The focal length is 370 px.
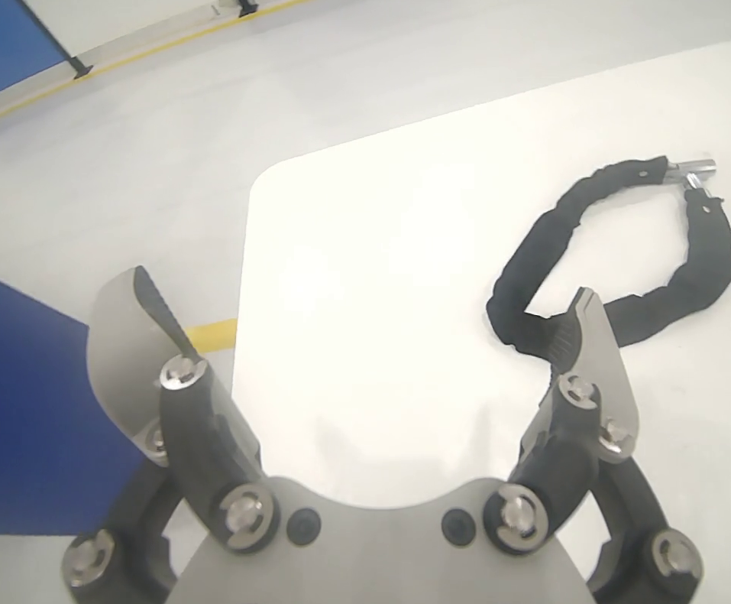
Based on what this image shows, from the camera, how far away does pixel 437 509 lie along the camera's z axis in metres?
0.064

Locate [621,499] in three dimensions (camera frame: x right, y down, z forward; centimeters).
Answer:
(5.4, 4.2, 7.4)

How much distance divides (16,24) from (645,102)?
3.911 meters

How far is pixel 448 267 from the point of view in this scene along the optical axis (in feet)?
1.174

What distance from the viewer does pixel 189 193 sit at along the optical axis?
1.621 m

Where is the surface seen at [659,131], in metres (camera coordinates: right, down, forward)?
(0.327, -0.188, 0.363)

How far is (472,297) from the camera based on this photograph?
33.5 centimetres

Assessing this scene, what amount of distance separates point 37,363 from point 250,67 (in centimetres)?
199.6

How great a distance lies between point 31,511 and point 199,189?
126.9 cm

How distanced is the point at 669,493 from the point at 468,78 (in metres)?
1.723

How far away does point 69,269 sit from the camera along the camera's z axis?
5.213ft

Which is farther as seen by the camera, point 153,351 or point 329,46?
point 329,46

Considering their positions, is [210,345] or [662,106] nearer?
[662,106]

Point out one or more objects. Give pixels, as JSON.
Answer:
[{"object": "chain lock", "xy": [713, 251]}]

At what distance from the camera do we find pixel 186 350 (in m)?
0.088

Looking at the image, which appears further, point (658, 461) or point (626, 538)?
point (658, 461)

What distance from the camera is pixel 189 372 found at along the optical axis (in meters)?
0.082

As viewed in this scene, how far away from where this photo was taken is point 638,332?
0.273 meters
